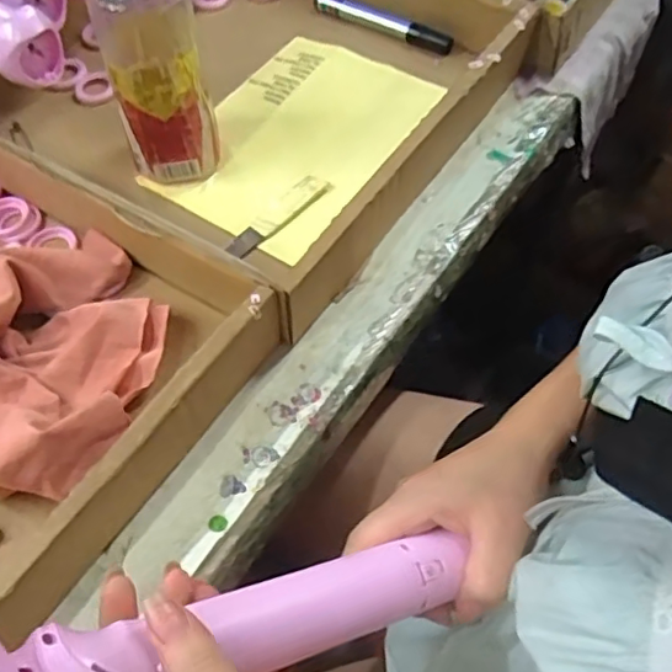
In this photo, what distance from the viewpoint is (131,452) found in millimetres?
363

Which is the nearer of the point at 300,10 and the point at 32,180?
the point at 32,180

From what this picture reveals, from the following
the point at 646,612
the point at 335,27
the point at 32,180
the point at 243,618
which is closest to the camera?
the point at 646,612

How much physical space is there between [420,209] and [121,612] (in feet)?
1.22

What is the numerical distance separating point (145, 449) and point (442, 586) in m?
0.17

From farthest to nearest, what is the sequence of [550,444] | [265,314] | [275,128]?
[275,128] > [265,314] > [550,444]

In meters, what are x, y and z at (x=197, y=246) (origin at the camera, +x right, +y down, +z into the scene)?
(-0.088, -0.055, 0.445)

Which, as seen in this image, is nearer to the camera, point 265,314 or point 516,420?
point 516,420

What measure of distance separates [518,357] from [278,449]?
732 millimetres

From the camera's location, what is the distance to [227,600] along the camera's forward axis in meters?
0.29

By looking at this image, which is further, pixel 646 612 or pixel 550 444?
pixel 550 444

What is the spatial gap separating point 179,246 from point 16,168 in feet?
0.51

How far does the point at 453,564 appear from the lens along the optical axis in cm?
33.7

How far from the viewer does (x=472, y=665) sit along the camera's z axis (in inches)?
14.57

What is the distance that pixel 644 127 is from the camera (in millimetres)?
968

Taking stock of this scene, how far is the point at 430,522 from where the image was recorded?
349 mm

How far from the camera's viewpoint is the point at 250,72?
625 millimetres

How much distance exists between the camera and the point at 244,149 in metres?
0.56

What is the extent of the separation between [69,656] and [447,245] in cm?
38.2

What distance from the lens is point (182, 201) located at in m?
0.54

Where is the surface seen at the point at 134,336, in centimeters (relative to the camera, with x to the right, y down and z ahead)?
(-12.8, 0.2, 43.6)

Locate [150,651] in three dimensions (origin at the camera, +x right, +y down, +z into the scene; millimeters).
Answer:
(-69, 118, 244)

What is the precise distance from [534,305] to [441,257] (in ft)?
1.95
